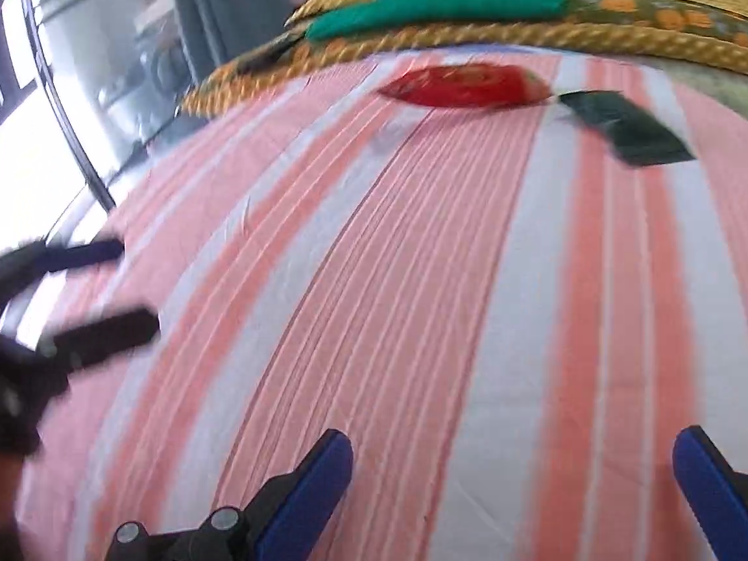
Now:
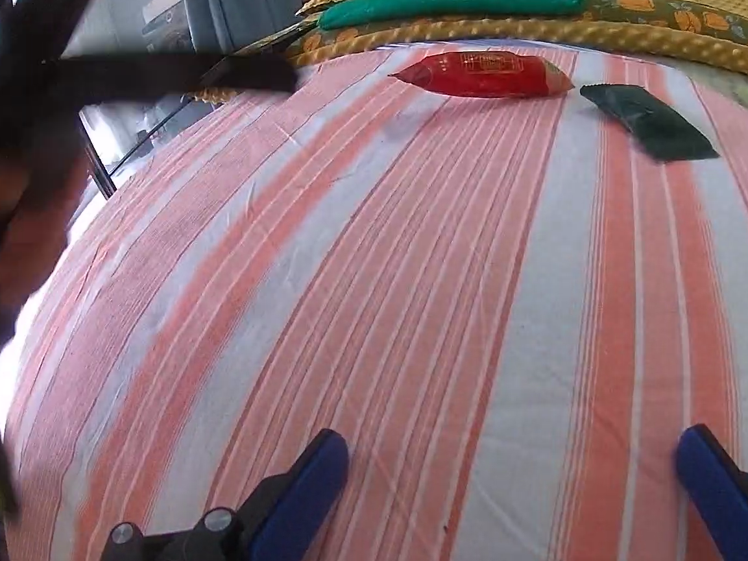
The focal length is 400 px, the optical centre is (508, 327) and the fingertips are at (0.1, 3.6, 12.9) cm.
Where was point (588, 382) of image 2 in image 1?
[556, 384]
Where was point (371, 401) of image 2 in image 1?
[359, 405]
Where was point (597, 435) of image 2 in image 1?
[564, 433]
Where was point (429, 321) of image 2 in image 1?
[411, 329]
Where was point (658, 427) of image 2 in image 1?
[623, 425]
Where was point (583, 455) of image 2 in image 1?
[550, 451]
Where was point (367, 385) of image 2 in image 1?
[355, 390]
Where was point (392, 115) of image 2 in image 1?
[377, 128]
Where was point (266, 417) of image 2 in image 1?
[266, 422]
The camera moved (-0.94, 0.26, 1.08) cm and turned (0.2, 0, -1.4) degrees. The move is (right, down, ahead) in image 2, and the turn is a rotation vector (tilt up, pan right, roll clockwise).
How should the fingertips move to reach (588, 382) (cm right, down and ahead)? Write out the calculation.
In image 1: (556, 384)
Lens distortion: small
Without the rotation = (556, 384) rotated by (-0.2, 0, 1.4) degrees = (555, 387)
Parallax in x = 555 - 588 = -33 px
Pixels from centre = 555 - 508 = 47 px
Depth = (focal length × move right - pixels from centre × move ahead) / parallax = (400 × (-0.94) - 47 × 1.08) / (-33) = (-376 - 50.76) / (-33) = -426.76 / (-33) = 12.9 cm
Right of the camera = (x - centre x) × depth / focal length = (588 - 508) × 12.9 / 400 = 2.6 cm
Down from the camera = (y - centre y) × depth / focal length = (382 - 327) × 12.9 / 400 = 1.8 cm
From the fingertips = (right, down, depth) - fingertips = (2.6, 1.8, 12.9) - (0.1, 3.6, 12.9) = (2.5, -1.8, 0.0) cm
Would the fingertips close on that exact spot? maybe
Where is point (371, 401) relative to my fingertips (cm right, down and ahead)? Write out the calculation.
In image 1: (359, 405)
Lens distortion: too large to triangulate
Estimated depth ≈ 12.1 cm
Right of the camera ≈ -4.4 cm
Down from the camera ≈ 2.4 cm
From the fingertips = (right, down, depth) - fingertips = (-4.4, 2.4, 12.1) - (0.1, 3.6, 12.9) = (-4.5, -1.2, -0.8) cm
Would the fingertips close on that exact spot? maybe
